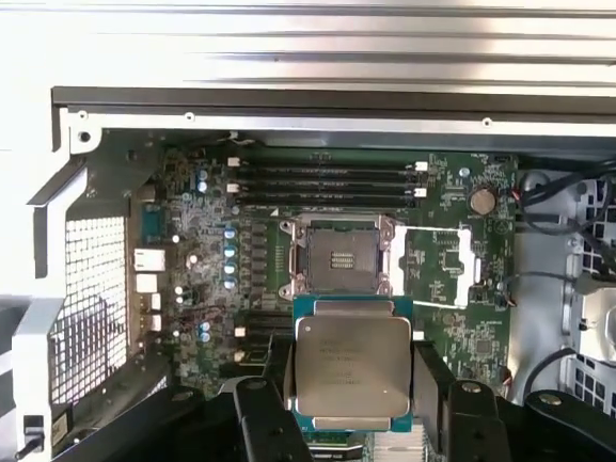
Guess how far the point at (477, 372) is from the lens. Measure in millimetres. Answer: roughly 356 mm
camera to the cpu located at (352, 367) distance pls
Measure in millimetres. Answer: roughly 158 mm
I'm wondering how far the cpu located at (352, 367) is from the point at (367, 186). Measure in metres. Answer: roughly 0.209 m
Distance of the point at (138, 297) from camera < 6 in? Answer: no
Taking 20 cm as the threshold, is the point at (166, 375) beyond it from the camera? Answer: yes
